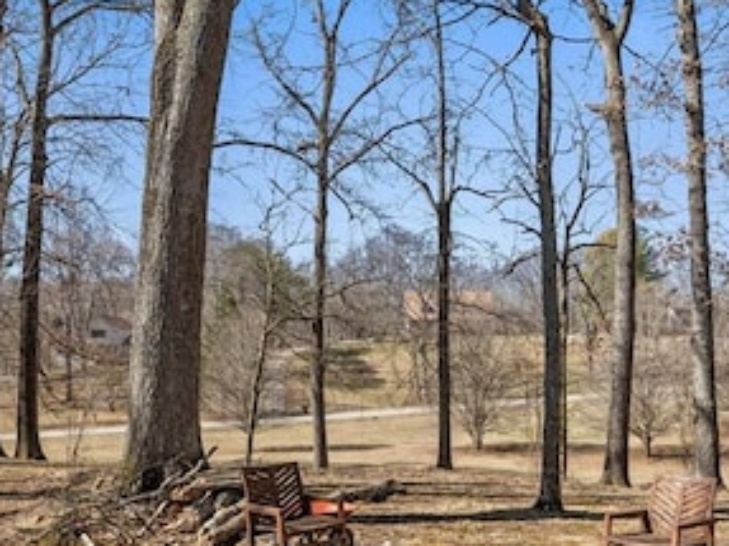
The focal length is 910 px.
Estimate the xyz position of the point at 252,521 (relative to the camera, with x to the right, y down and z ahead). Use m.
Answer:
(-0.83, 1.89, 6.88)

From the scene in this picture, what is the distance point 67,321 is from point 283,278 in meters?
5.62

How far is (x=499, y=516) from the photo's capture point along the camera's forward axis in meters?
8.70

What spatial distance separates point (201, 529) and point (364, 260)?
14.3 metres

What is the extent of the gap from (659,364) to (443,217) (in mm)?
13675

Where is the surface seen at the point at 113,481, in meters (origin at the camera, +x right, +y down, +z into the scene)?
(-2.19, 1.86, 8.24)

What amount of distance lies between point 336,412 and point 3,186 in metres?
25.2

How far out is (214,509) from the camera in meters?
7.56

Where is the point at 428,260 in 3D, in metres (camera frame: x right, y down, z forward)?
(1.33, -0.24, 18.52)

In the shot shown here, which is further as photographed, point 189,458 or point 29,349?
point 29,349

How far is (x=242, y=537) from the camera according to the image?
7.25 meters

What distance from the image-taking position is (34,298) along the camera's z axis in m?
15.4

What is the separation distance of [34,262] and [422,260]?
7246mm

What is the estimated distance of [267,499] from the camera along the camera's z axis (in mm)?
6882

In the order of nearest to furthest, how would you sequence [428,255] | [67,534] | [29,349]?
[67,534] < [29,349] < [428,255]

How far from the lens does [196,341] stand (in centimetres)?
831

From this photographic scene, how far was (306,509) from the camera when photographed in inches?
277

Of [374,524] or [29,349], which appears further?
[29,349]

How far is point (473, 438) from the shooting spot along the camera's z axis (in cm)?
2927

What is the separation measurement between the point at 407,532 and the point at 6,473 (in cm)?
712

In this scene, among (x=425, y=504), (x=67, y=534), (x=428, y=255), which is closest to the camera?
(x=67, y=534)

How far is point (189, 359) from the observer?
828 cm

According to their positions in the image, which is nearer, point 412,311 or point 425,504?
point 425,504
